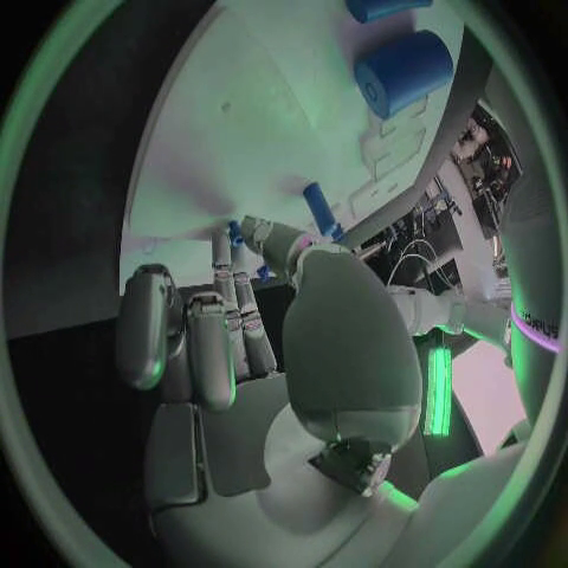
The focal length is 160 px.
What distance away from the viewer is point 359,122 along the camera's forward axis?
0.307 feet

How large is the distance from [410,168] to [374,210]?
0.121 m

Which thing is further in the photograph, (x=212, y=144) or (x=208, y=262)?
(x=208, y=262)

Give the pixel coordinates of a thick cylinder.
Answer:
[401, 70]

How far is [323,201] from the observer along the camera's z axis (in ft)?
0.412

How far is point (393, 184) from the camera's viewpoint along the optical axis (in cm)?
20.7

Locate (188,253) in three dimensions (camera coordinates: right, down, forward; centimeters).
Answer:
(-9.4, -2.5, 14.8)

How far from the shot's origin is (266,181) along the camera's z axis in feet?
0.392

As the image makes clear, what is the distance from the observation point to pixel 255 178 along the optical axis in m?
0.110

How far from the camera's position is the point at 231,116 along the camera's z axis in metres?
0.064

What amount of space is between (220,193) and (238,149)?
32mm

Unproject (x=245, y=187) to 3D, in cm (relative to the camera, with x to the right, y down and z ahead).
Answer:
(-2.7, -6.0, 11.4)

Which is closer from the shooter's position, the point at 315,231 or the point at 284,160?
the point at 284,160

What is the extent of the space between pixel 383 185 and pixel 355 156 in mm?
106

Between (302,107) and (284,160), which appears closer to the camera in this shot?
(302,107)

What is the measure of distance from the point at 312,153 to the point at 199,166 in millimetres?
87

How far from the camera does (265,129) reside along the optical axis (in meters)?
0.079

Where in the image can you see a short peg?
[321,207]

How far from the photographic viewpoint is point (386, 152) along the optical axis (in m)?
0.112
